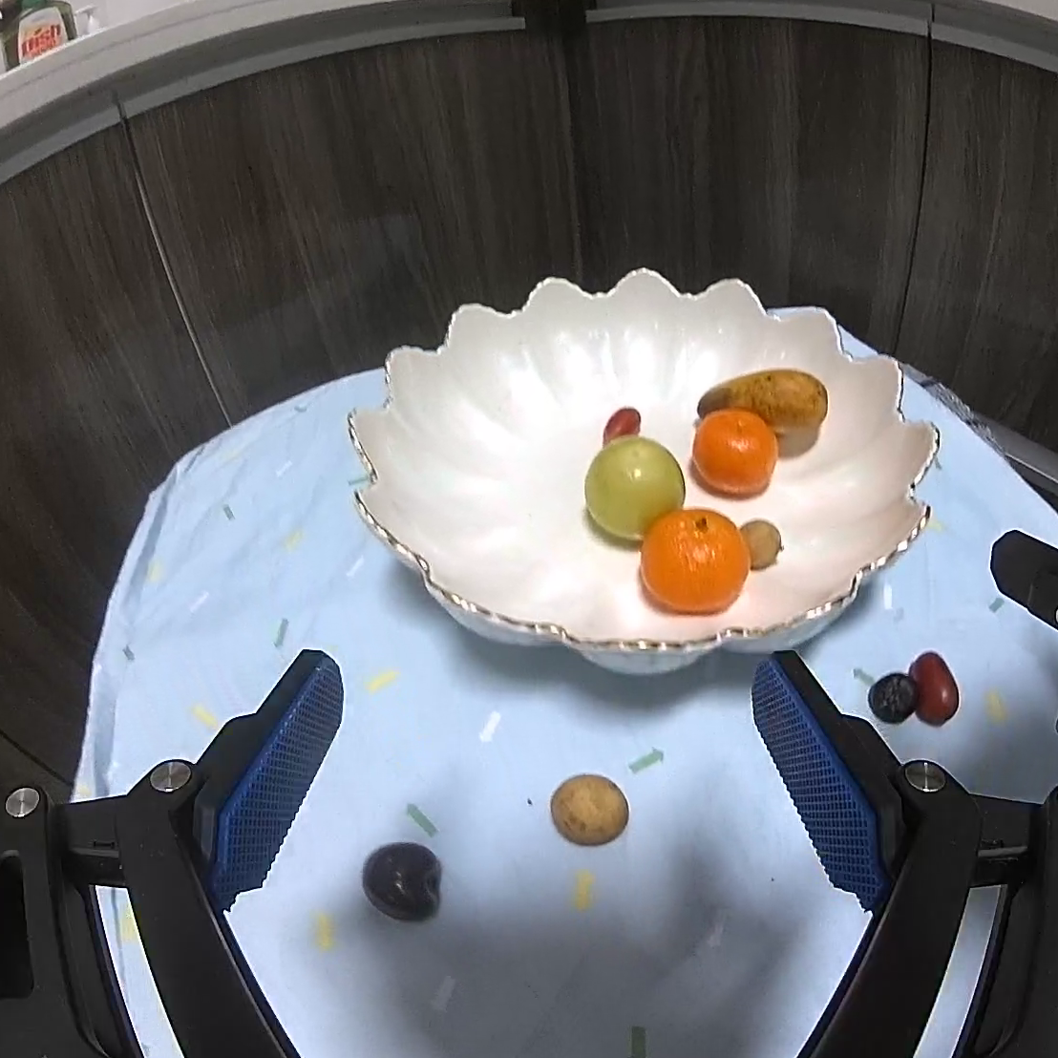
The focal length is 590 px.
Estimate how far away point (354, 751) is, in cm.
22.1
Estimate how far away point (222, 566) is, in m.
0.303
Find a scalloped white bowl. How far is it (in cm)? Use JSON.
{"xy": [482, 441], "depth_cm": 34.7}
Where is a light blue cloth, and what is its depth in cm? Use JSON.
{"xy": [699, 937], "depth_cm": 15.5}
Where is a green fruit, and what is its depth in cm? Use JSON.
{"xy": [636, 480], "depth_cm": 26.4}
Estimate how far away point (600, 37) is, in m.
0.465
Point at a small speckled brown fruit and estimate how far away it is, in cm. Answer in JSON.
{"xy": [588, 808], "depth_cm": 18.1}
